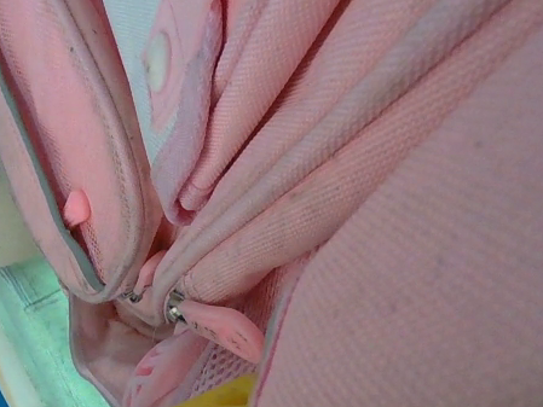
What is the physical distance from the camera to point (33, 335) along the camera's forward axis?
0.469 meters

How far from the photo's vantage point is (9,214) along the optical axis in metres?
0.727

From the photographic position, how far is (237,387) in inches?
3.26

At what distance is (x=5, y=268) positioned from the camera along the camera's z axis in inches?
18.82

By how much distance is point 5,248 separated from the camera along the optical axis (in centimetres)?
70.7
